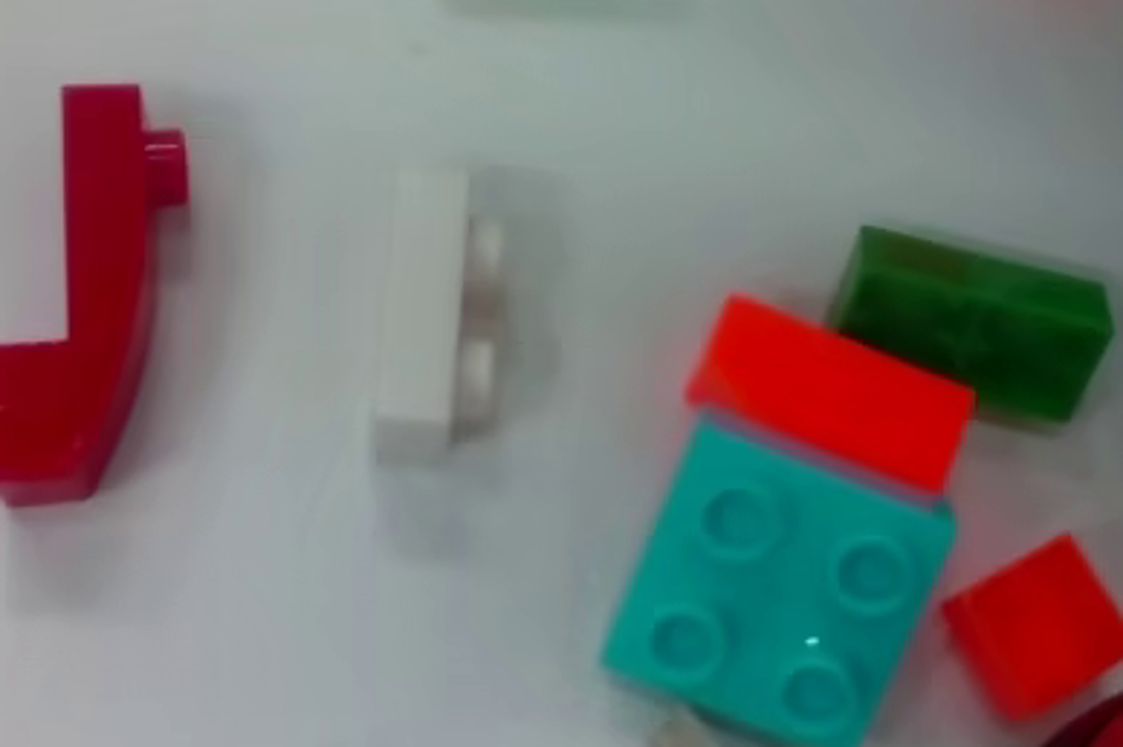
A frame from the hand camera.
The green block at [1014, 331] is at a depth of 21cm.
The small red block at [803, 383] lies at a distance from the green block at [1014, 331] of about 3cm.
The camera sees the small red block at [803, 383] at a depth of 20cm.
